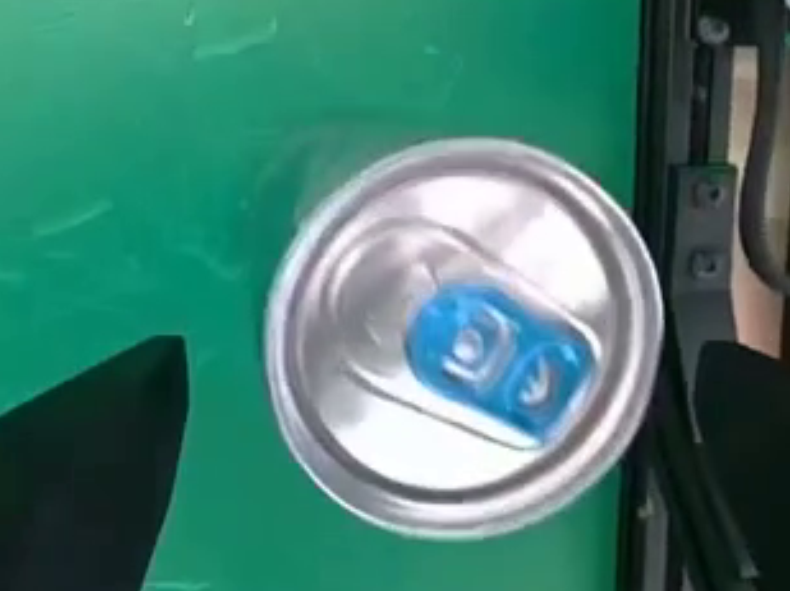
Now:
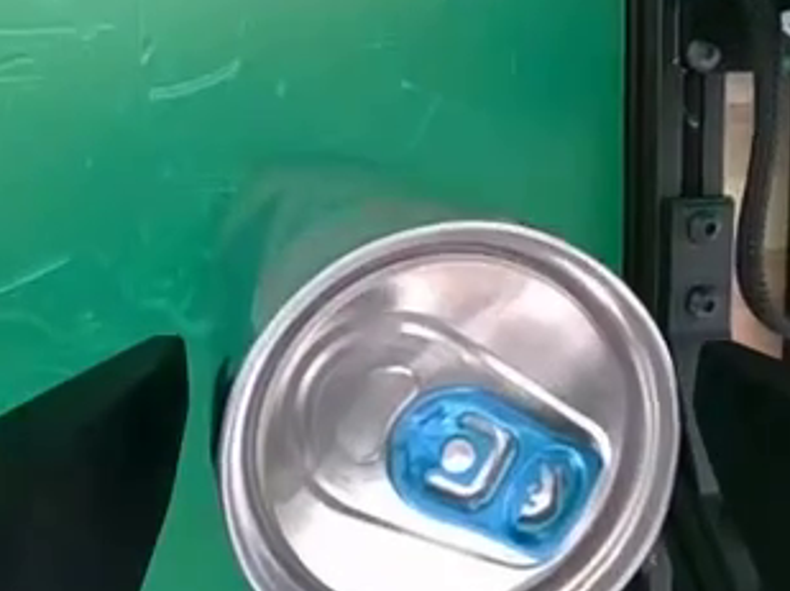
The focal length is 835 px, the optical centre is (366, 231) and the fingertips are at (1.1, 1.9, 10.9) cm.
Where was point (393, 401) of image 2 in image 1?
[415, 297]
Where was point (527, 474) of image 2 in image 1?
[527, 366]
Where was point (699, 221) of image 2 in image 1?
[704, 186]
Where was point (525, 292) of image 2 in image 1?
[528, 207]
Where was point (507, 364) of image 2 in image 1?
[512, 270]
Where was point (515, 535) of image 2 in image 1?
[516, 420]
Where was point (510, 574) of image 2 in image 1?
[513, 455]
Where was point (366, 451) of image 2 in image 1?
[391, 339]
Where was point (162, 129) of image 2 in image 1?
[204, 86]
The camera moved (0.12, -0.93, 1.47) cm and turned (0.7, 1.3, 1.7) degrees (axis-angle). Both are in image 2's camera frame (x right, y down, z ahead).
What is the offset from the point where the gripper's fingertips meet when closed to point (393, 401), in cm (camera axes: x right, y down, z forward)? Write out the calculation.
Same point in image 1: (415, 297)
Lens distortion: small
With the camera's turn undone = (415, 297) rotated by (-0.7, -1.3, -1.7) degrees = (398, 306)
Parallax in y = 306 - 401 = -95 px
Pixels from centre = 306 - 231 = 75 px
Depth = (focal length * move down - pixels from centre * move ahead) / parallax = (835 * (-0.93) - 75 * 1.47) / (-95) = (-776.55 - 110.25) / (-95) = -886.8 / (-95) = 9.3 cm
Right of the camera = (x - centre x) * depth / focal length = (393 - 366) * 9.3 / 835 = 0.3 cm
Down from the camera = (y - centre y) * depth / focal length = (401 - 231) * 9.3 / 835 = 1.9 cm
From the fingertips = (right, down, depth) - fingertips = (0.3, 1.9, 9.3) - (1.1, 1.9, 10.9) = (-0.8, 0.0, -1.6) cm
Between the fingers? yes
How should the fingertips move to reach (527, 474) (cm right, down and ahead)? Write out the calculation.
Same point in image 1: (527, 366)
Lens distortion: small
With the camera's turn undone = (527, 366) rotated by (-0.7, -1.3, -1.7) degrees = (512, 371)
Parallax in y = 371 - 474 = -103 px
Pixels from centre = 371 - 231 = 140 px
Depth = (focal length * move down - pixels from centre * move ahead) / parallax = (835 * (-0.93) - 140 * 1.47) / (-103) = (-776.55 - 205.8) / (-103) = -982.35 / (-103) = 9.5 cm
Right of the camera = (x - centre x) * depth / focal length = (527 - 366) * 9.5 / 835 = 1.8 cm
Down from the camera = (y - centre y) * depth / focal length = (474 - 231) * 9.5 / 835 = 2.8 cm
From the fingertips = (right, down, depth) - fingertips = (1.8, 2.8, 9.5) - (1.1, 1.9, 10.9) = (0.7, 0.9, -1.4) cm
Between the fingers? yes
